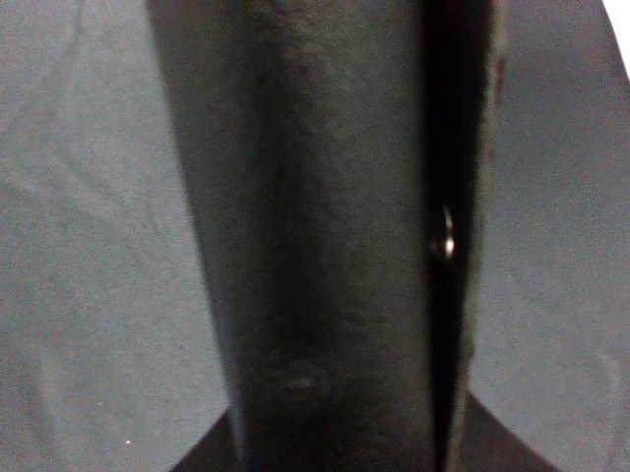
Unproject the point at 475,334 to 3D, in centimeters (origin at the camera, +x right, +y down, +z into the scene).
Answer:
(7.7, 4.8, 28.5)

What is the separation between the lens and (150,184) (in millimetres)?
295

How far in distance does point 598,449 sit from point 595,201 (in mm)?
116

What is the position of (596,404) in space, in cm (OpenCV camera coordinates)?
(13.2, 8.0, 28.2)

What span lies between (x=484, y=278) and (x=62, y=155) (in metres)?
0.214

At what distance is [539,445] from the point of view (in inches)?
11.11

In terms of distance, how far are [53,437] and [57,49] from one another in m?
0.189

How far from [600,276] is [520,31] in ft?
0.403

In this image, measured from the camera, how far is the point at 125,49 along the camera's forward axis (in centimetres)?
29.8

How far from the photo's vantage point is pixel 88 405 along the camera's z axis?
0.291m

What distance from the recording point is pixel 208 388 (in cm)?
29.0

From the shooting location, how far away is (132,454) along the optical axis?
28.9cm

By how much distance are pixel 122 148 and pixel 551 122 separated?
20.8 cm

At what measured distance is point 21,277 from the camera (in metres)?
0.295

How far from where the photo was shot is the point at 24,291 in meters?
0.295

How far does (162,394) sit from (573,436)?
0.638 feet

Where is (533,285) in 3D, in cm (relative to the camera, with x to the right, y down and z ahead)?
(10.4, 2.5, 28.6)

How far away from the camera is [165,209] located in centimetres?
29.4
